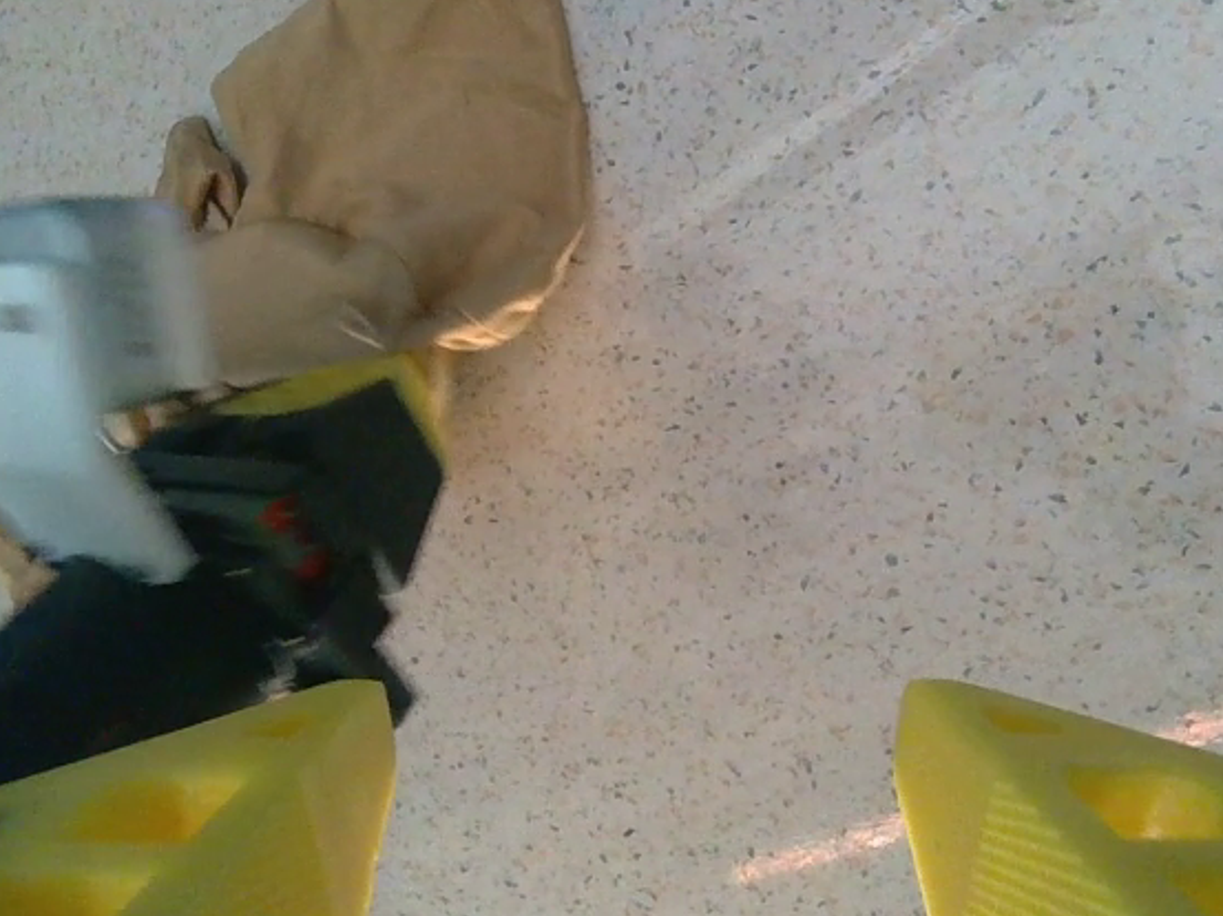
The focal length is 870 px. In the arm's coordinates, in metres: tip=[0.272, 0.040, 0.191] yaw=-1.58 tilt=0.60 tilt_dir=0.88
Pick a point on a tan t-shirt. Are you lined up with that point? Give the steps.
Tan t-shirt: at (425, 151)
Where the gripper would land if lowered straight down: (930, 464)
Gap right in the picture ≈ -0.175 m
Gap up in the picture ≈ 0.104 m
Picture right, in the arm's axes = (cos(yaw), sin(yaw)) = (cos(-1.58), sin(-1.58)) = (-0.009, -1.000)
Picture up, in the arm's axes = (-sin(yaw), cos(yaw)) = (1.000, -0.009)
Move = gap right × picture right + gap up × picture up = -0.175 × (-0.009, -1.000) + 0.104 × (1.000, -0.009) = (0.106, 0.174) m
Goal = tip + move = (0.272, 0.040) + (0.106, 0.174) = (0.378, 0.214) m
Distance to move = √(0.106² + 0.174²) = 0.204 m
Lined up (within 0.02 m)? 0.204 ≥ 0.02, so no
